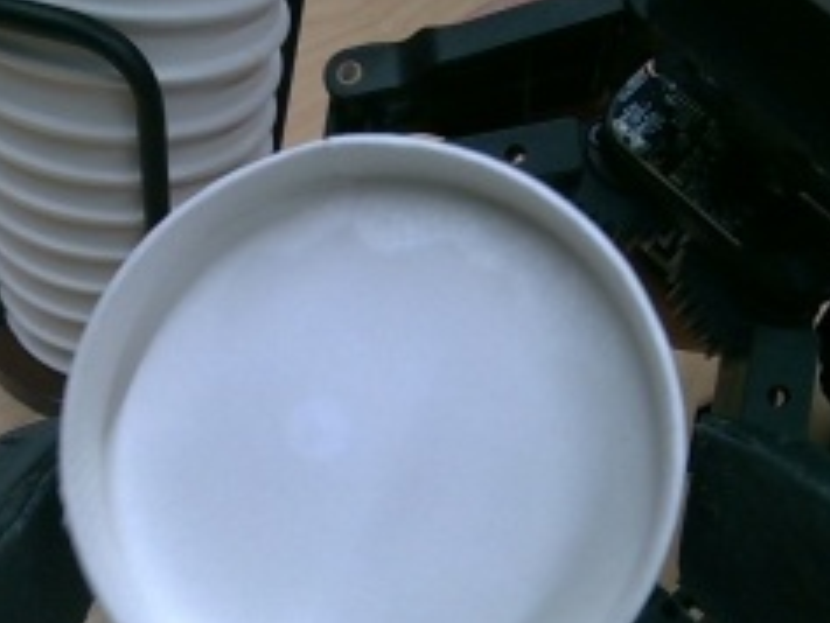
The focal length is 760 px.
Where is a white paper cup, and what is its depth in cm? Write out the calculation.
Pixel: (372, 414)
Endpoints: (94, 590), (652, 311)
Size in the image = √((652 - 94)² + (590 - 311)²) = 624 px
Actual size ≈ 6.2 cm
Distance from the camera = focal length × actual size / size in the image = 760 × 6.2 / 624 = 7.6 cm
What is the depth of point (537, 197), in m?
0.074
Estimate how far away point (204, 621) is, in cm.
7.9
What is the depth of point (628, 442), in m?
0.076
